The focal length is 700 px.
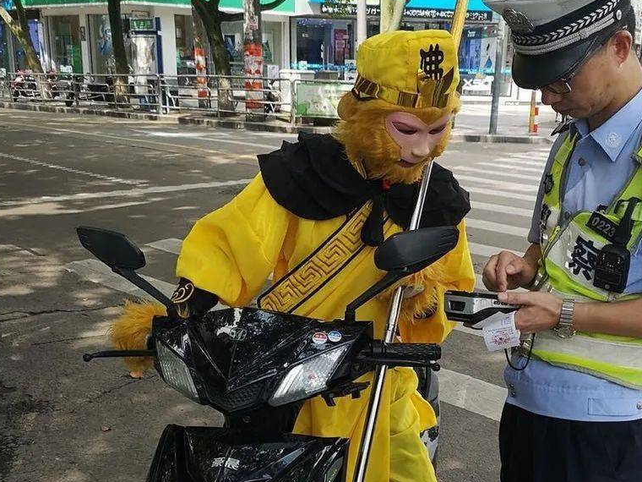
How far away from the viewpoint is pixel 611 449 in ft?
5.25

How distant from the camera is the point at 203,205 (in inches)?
341

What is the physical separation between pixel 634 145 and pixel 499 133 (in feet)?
54.9

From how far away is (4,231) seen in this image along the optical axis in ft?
24.7

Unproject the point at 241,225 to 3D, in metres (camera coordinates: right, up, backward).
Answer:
(-0.21, 0.04, -1.89)

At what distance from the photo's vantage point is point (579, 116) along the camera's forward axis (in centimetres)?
159

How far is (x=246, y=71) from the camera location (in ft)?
59.5

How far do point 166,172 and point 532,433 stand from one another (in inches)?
387

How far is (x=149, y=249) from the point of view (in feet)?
22.4

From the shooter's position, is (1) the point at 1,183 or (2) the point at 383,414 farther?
(1) the point at 1,183

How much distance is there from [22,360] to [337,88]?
13449 mm

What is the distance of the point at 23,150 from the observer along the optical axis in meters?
13.1

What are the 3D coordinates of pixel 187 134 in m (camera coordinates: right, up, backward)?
(-3.08, 2.45, -16.48)

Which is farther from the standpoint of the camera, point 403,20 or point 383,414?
point 403,20

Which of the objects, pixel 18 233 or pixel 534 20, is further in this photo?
pixel 18 233

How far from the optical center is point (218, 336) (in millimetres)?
1546

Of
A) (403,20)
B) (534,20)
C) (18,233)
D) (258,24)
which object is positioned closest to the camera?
(534,20)

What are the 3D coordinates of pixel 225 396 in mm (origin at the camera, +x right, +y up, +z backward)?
(-193, -314, -1454)

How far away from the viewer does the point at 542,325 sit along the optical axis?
153 cm

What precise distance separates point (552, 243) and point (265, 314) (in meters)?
0.71

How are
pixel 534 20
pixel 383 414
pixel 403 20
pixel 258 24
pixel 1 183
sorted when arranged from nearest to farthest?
pixel 534 20 < pixel 383 414 < pixel 1 183 < pixel 258 24 < pixel 403 20

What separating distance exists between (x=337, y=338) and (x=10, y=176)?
400 inches

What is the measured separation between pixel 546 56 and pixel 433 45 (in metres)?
0.41
